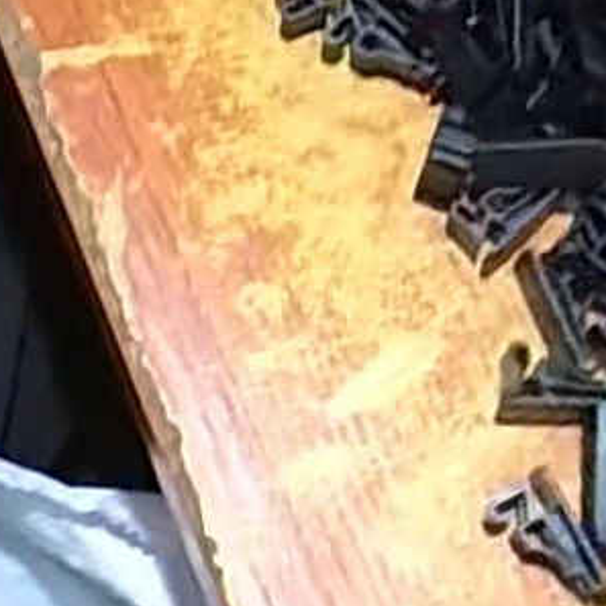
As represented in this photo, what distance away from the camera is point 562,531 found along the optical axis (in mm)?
278

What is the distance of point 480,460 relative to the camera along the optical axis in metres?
0.290

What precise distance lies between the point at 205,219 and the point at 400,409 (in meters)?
0.061

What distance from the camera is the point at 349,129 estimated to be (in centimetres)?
31.5

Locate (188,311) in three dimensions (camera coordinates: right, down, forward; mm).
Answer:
(-25, 2, 292)

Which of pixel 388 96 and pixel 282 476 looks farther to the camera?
pixel 388 96

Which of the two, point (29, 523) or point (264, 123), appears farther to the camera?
point (29, 523)

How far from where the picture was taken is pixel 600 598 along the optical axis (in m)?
0.275

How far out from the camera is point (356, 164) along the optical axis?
0.311 m

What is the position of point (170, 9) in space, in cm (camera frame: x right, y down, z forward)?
(-3.2, -7.1, 31.8)

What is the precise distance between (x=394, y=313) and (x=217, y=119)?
62 millimetres

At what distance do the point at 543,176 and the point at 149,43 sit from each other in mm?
97

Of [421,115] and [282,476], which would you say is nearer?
[282,476]

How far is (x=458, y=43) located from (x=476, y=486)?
0.328 feet

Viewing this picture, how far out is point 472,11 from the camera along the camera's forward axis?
0.307m

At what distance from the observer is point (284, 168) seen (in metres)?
0.308

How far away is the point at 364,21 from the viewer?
31.5 cm

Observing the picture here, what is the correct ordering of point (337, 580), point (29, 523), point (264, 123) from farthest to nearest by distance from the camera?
point (29, 523)
point (264, 123)
point (337, 580)

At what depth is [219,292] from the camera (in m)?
0.294

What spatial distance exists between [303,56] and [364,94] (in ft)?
0.058

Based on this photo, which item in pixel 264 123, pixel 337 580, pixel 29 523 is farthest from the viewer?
pixel 29 523

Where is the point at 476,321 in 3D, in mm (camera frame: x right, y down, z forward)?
(38, 4, 301)

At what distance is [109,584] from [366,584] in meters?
0.109
